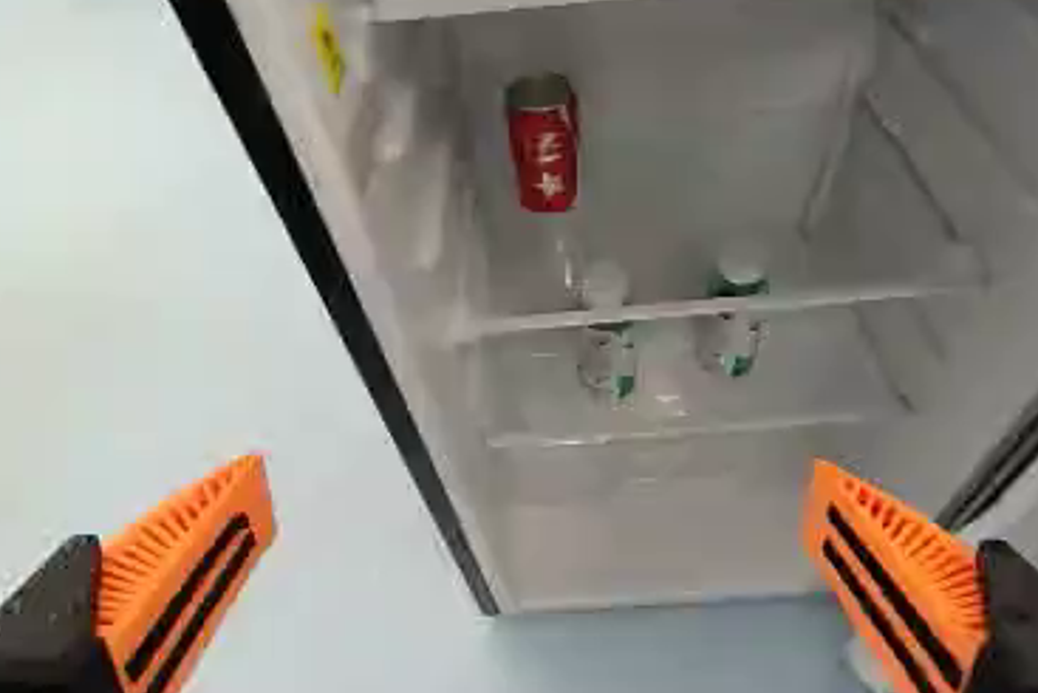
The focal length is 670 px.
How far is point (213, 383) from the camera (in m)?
0.98
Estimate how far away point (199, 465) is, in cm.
89.2
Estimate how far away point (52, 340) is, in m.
1.06
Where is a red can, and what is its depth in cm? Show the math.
Location: (547, 145)
Endpoints: (541, 74), (541, 213)
Span in the image = 213 - 74 = 139 px
Real span ≈ 11.1 cm
Depth = focal length × real span / span in the image = 670 × 11.1 / 139 = 53.5 cm
